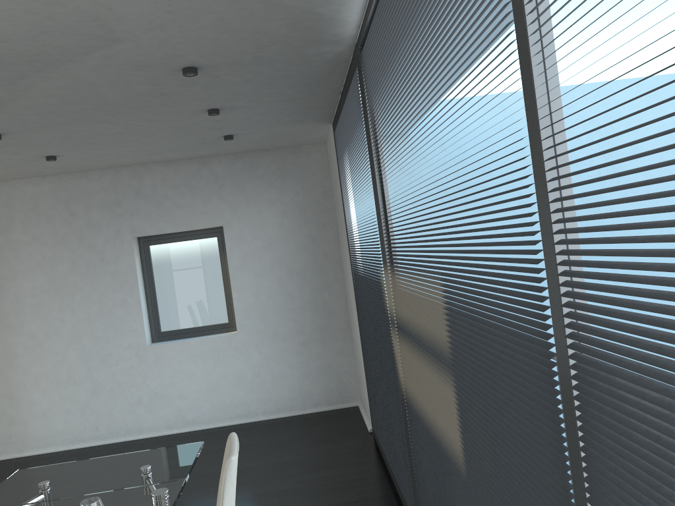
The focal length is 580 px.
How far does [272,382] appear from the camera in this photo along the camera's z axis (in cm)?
592

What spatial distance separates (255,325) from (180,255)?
3.52ft

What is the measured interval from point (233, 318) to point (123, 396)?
4.29 feet

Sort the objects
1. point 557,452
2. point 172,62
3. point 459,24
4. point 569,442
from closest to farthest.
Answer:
point 569,442
point 557,452
point 459,24
point 172,62

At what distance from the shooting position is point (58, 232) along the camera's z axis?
5.76 m

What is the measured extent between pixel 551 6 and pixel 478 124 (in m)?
0.50

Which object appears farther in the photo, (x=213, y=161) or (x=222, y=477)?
(x=213, y=161)

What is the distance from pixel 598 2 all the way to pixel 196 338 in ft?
18.1

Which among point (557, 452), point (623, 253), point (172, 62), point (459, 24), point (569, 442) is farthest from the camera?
point (172, 62)

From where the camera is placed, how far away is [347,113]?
389cm

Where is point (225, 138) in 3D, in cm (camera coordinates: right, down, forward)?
(-95, -97, 496)

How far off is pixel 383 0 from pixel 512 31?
1.28 metres

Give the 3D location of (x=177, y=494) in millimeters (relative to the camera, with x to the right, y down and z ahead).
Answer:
(-648, 979, 2368)

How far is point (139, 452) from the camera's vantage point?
298cm

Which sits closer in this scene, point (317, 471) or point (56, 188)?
point (317, 471)

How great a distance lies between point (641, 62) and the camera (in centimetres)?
74

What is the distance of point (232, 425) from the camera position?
19.1ft

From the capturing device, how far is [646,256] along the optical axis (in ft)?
2.52

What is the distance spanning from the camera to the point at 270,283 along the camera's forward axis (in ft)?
19.4

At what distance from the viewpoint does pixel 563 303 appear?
1054mm

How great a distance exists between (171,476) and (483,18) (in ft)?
7.34

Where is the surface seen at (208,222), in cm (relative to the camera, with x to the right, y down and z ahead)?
(-129, -31, 587)

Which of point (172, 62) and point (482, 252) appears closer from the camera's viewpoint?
point (482, 252)
